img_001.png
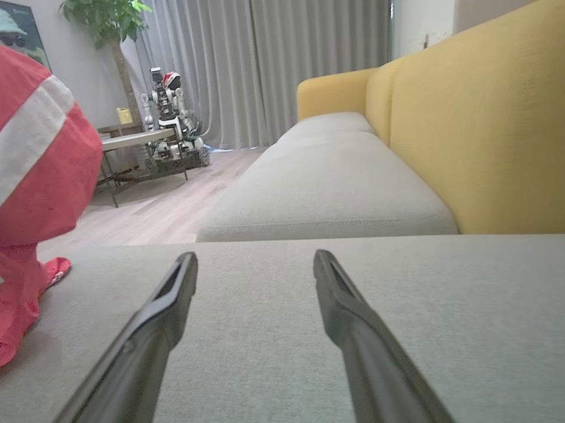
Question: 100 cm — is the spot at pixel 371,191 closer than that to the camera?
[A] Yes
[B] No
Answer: [A] Yes

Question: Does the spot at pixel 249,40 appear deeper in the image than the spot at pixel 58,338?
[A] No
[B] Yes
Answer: [B] Yes

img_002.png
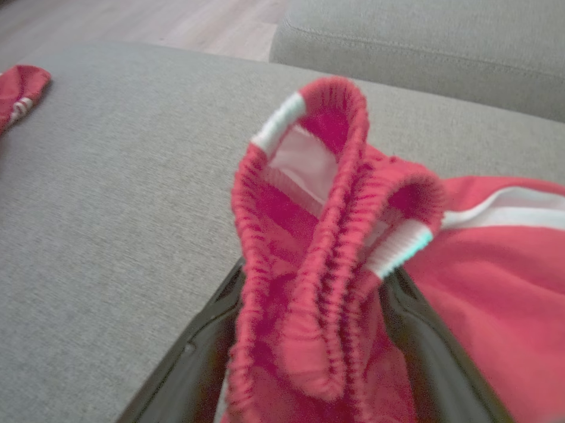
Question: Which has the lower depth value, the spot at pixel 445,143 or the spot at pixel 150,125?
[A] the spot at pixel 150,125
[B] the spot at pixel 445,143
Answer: [B] the spot at pixel 445,143

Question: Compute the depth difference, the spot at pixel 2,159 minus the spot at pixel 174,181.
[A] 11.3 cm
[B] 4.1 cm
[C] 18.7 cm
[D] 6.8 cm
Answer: [B] 4.1 cm

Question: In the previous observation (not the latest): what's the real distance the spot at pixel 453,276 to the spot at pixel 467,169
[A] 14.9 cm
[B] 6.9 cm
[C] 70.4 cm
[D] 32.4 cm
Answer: [D] 32.4 cm

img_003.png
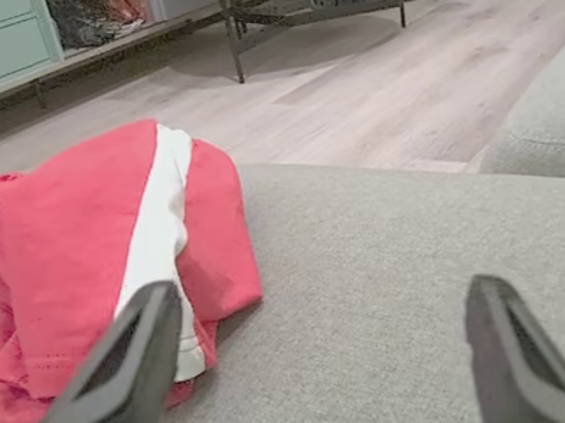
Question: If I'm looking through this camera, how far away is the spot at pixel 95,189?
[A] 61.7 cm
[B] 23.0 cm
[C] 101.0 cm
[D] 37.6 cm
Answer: [D] 37.6 cm

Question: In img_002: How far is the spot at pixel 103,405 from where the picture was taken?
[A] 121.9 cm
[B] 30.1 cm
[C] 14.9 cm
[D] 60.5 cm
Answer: [C] 14.9 cm

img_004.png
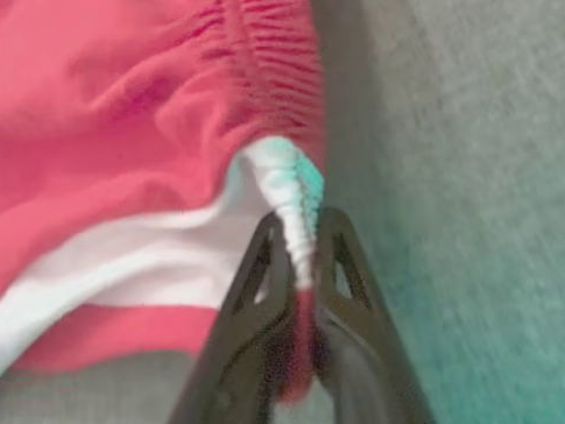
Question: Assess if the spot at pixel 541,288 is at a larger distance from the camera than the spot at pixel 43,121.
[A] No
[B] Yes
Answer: [A] No

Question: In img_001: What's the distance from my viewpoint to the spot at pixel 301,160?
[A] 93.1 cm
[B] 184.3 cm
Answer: [A] 93.1 cm

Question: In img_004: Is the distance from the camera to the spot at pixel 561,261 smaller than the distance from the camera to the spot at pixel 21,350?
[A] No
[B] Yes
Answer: [B] Yes

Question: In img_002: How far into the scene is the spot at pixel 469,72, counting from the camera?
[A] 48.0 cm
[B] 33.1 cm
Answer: [B] 33.1 cm

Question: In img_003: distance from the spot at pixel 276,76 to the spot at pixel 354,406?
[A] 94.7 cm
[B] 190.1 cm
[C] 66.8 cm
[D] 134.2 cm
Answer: [B] 190.1 cm

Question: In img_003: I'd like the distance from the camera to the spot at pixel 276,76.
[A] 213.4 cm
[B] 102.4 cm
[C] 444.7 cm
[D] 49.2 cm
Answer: [A] 213.4 cm

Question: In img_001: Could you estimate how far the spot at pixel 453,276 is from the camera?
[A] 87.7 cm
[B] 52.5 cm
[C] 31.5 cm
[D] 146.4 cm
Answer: [C] 31.5 cm

